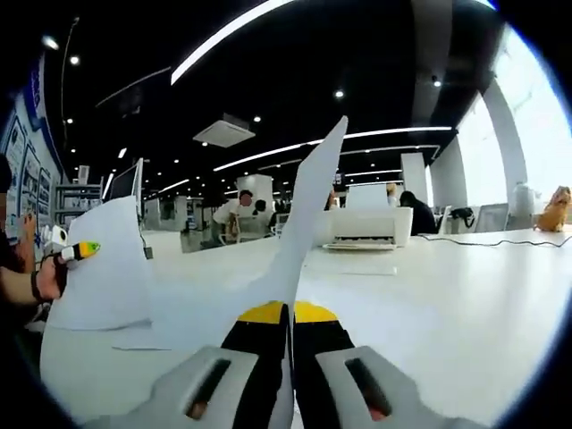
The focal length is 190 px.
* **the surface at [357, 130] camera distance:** 353.6 centimeters.
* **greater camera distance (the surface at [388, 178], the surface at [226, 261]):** The surface at [388, 178].
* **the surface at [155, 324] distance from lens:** 17.7 centimeters.
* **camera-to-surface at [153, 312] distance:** 20.8 centimeters.
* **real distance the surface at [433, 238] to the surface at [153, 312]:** 101.3 centimeters.
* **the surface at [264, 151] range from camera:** 456.9 centimeters.
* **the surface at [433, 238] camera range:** 68.1 centimeters.
